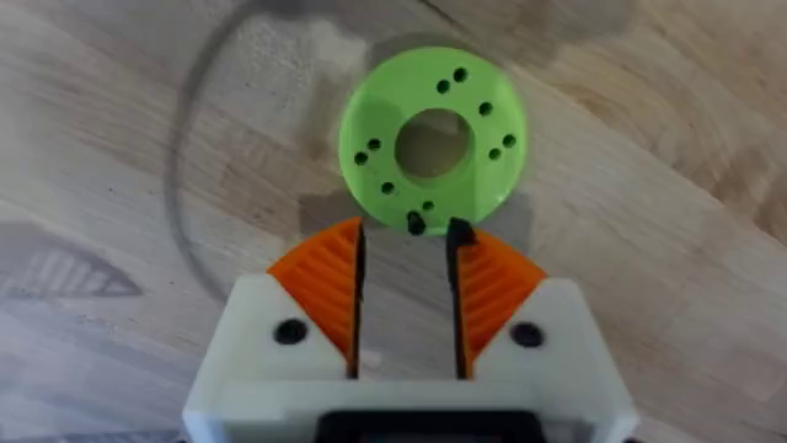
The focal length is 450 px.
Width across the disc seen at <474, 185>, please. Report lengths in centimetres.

Approximately 8.6 centimetres.

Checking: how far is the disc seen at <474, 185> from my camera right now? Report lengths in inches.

Roughly 8.4 inches.

